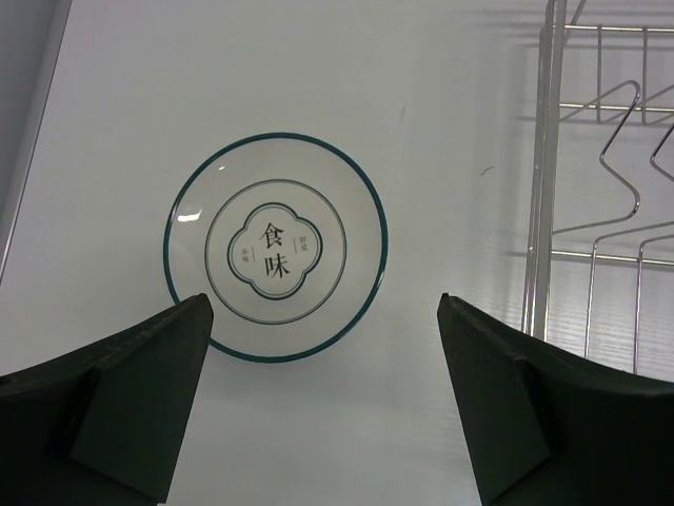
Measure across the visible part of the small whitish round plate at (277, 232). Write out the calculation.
Actual size ≈ 19.0 cm
Edges: (204, 162), (350, 328)
Size in pixels = √((350 - 204)² + (328 - 162)²) = 221 px
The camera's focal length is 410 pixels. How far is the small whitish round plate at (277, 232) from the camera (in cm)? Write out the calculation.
Distance from the camera = focal length × actual size / size in pixels = 410 × 19.0 / 221 = 35.2 cm
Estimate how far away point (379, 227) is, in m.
0.329
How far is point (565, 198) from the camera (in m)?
0.312
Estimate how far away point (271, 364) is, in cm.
32.6
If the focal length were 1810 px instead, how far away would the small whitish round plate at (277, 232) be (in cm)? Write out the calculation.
Distance from the camera = focal length × actual size / size in pixels = 1810 × 19.0 / 221 = 155.6 cm
